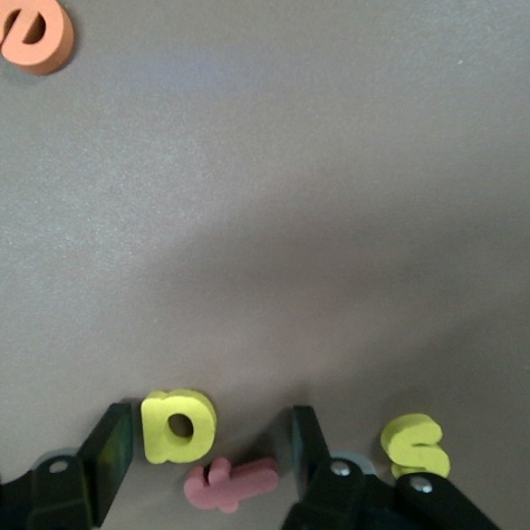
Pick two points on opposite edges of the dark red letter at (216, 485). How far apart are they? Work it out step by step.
True span ≈ 3.3 cm
Opposite edges: (183, 487), (278, 483)
Span in pixels = √((278 - 183)² + (487 - 483)²) = 95 px
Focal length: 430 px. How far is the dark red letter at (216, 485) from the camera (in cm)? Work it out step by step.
Distance from the camera = focal length × true span / span in pixels = 430 × 3.3 / 95 = 14.9 cm
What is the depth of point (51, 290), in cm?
15.4
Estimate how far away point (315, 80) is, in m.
0.15
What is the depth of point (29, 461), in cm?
16.0
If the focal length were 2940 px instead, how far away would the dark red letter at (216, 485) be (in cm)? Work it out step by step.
Distance from the camera = focal length × true span / span in pixels = 2940 × 3.3 / 95 = 102.1 cm
